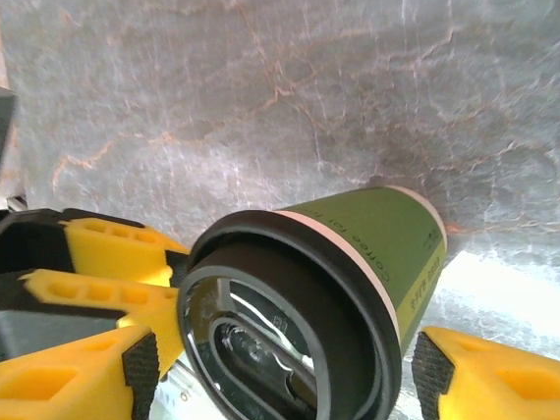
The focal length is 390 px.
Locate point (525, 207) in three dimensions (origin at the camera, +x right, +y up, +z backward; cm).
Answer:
(11.3, 0.1, -17.5)

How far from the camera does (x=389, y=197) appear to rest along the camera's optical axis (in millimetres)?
179

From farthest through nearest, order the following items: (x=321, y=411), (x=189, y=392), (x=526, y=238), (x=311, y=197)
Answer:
(x=189, y=392), (x=311, y=197), (x=526, y=238), (x=321, y=411)

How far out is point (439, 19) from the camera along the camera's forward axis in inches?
6.88

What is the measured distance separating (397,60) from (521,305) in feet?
0.449

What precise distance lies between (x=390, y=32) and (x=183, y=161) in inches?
7.61

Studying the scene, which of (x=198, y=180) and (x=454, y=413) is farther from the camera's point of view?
(x=198, y=180)

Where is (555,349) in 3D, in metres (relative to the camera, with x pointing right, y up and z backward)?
(0.133, -0.067, -0.184)

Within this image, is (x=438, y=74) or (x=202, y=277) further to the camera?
(x=438, y=74)

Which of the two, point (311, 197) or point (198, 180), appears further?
point (198, 180)

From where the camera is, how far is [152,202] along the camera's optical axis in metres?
0.362

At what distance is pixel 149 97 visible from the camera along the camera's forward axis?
323 mm

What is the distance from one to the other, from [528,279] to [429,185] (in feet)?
0.209

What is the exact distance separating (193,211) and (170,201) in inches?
1.21

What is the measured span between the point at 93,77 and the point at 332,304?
363 millimetres

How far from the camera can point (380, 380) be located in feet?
0.358

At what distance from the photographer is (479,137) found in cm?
17.9

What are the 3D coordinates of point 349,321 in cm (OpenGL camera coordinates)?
(1.9, -3.0, -10.5)

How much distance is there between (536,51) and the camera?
0.512 feet

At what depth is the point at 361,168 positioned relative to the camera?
0.221 m

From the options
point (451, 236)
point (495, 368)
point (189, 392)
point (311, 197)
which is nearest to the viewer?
point (495, 368)

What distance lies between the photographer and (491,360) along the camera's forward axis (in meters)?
0.072

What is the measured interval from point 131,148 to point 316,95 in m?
0.211
